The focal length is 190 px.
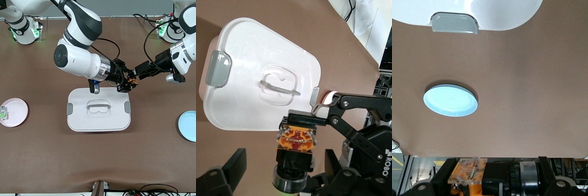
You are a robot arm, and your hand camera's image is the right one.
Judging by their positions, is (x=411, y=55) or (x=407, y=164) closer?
(x=411, y=55)

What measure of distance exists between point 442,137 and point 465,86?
0.45 metres

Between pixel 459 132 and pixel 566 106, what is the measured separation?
50.8cm

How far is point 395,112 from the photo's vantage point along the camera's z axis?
2.576 feet

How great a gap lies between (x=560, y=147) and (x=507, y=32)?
0.83 m

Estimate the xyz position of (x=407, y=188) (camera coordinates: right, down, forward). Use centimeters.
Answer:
(-46.1, 50.8, 109.5)

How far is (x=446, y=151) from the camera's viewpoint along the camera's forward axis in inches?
44.47

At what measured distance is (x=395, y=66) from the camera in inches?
22.40

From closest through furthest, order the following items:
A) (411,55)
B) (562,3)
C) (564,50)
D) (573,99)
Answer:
1. (562,3)
2. (564,50)
3. (411,55)
4. (573,99)

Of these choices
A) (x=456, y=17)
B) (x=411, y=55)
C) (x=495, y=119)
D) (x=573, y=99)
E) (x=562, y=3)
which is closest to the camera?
(x=456, y=17)

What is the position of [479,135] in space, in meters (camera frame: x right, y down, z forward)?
(-0.052, 0.188, 0.940)

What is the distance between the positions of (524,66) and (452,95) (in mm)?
279

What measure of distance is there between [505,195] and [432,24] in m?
0.24

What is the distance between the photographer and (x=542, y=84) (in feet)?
1.98

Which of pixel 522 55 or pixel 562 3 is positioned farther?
pixel 522 55

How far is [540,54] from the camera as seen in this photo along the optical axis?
1.640 ft

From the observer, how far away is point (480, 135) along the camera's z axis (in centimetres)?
94.0

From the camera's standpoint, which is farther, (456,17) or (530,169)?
(456,17)

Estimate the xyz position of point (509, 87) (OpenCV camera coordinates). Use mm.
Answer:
(66, -35, 622)

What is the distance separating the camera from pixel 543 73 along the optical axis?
0.56 m

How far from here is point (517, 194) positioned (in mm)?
125

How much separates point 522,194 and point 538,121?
70.9 centimetres

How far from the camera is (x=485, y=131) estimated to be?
892 mm
